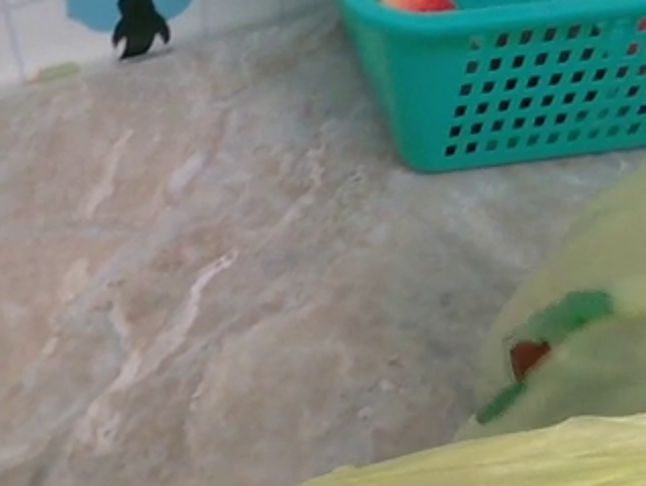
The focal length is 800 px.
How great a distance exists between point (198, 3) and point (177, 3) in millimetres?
15

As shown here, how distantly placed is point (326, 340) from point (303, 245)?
0.198 ft

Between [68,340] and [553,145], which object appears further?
[553,145]

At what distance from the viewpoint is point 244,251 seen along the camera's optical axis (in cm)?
38.0

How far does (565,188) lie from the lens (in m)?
0.41

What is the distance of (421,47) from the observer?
344 millimetres

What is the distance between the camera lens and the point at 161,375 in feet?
1.07

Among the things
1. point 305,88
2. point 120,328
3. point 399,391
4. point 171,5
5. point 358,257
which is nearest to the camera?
point 399,391

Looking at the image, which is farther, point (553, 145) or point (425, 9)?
point (425, 9)

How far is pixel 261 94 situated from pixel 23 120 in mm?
143

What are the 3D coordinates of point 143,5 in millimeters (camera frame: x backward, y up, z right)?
(-539, 161, -123)

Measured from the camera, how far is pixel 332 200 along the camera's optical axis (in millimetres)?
408

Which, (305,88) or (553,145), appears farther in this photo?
(305,88)

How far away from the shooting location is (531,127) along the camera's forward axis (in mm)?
401

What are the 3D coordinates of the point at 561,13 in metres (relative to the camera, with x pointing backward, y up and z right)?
(-0.330, 0.092, 0.095)

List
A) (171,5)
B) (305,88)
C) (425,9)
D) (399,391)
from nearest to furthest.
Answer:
1. (399,391)
2. (425,9)
3. (305,88)
4. (171,5)

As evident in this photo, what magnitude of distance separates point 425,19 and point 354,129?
13.1 cm

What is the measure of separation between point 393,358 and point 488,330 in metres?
0.04

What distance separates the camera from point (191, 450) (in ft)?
0.98

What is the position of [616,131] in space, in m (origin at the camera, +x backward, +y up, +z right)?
(-0.417, 0.056, 0.148)

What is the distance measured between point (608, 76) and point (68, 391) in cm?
28.0

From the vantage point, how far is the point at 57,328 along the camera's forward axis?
1.131 ft

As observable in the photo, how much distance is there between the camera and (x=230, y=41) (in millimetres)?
530
